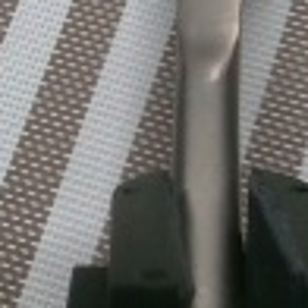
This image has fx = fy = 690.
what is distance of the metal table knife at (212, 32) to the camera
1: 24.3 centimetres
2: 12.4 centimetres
2
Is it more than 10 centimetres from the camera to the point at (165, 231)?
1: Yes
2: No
2
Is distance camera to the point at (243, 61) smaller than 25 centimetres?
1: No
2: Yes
2
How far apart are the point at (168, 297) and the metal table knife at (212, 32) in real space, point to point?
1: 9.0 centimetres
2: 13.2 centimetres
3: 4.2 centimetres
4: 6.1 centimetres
4
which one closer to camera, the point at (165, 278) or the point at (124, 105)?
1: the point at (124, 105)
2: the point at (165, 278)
2
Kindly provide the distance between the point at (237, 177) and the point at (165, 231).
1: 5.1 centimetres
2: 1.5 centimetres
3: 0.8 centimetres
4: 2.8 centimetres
4
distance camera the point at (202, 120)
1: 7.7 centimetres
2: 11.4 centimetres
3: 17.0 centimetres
2
